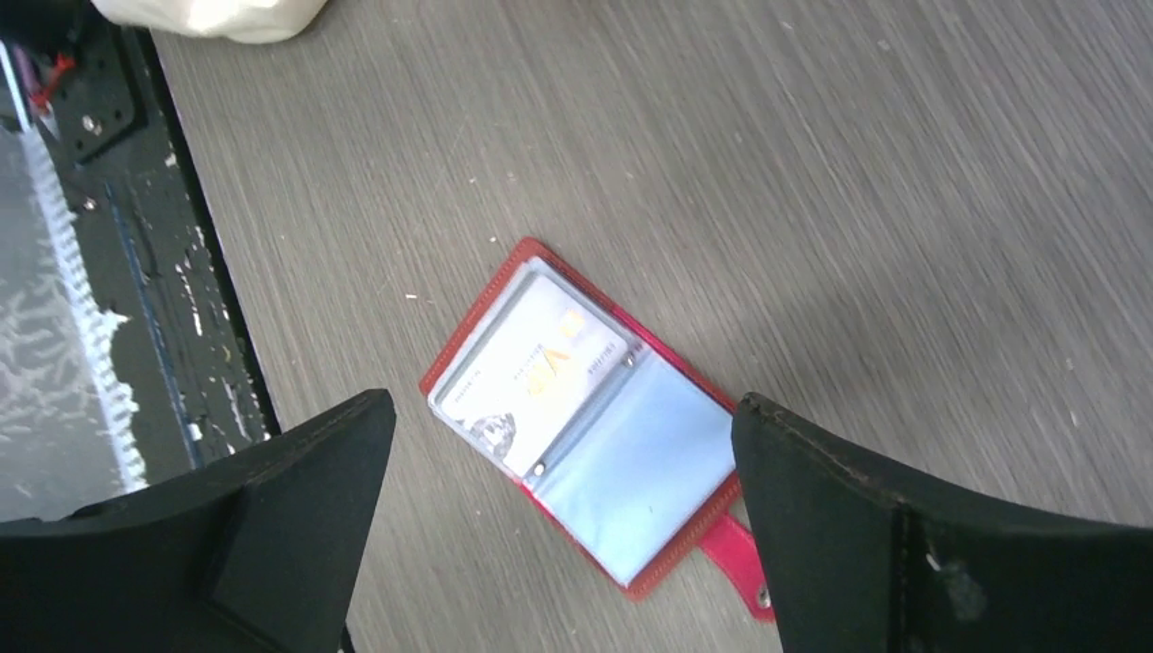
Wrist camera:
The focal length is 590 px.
**Do you know how wide the silver VIP card is in cm?**
About 5.8 centimeters

**What is the maximum extent of the silver VIP card in cm?**
About 8.5 centimeters

**please estimate depth for the silver VIP card
I need it in cm.**
About 28.2 centimeters

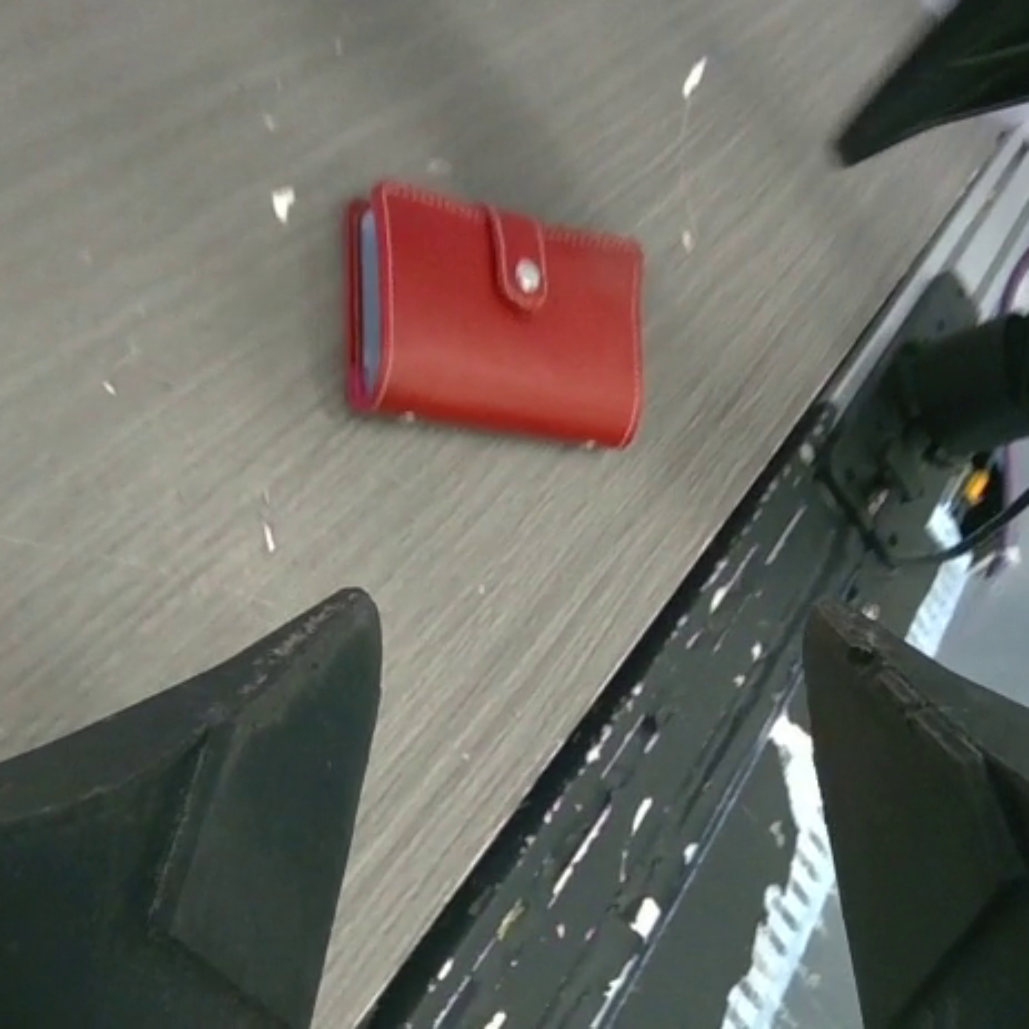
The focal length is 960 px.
**Do you know how wide the card holder is in cm?**
About 7.4 centimeters

**What is the maximum extent of the card holder in cm?**
About 10.5 centimeters

**please estimate depth for the card holder
I need it in cm.**
About 31.3 centimeters

